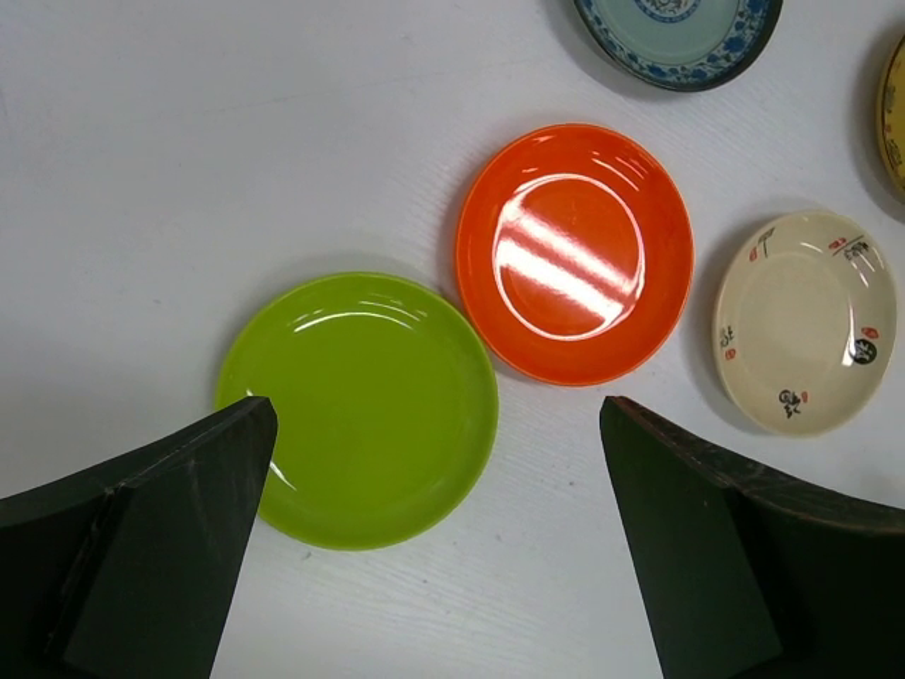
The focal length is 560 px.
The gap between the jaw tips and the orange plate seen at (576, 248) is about 21.2 centimetres.
